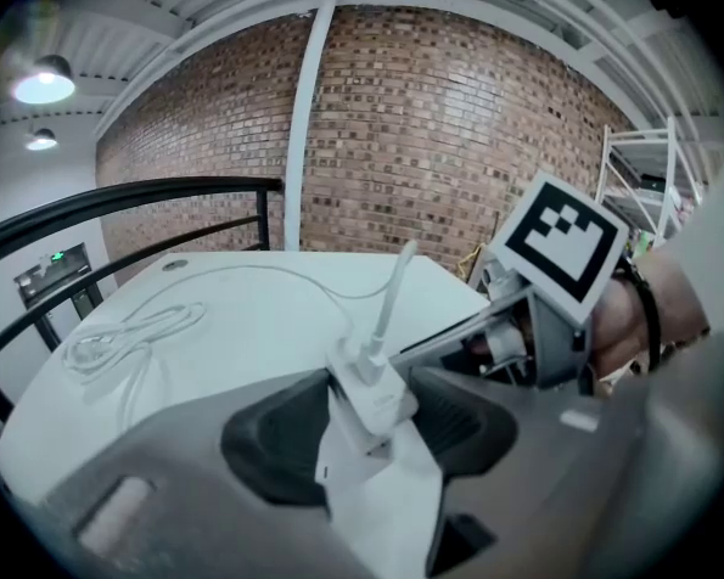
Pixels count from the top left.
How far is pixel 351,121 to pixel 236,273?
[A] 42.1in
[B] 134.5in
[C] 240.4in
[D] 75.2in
A
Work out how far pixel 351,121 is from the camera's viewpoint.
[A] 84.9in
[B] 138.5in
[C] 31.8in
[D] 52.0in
C
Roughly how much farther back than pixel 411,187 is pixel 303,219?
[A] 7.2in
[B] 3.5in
A
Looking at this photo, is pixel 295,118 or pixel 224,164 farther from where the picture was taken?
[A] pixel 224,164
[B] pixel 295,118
A
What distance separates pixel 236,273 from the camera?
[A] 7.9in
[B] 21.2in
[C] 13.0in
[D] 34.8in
C
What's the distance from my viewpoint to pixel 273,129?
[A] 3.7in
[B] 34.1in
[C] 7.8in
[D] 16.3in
B
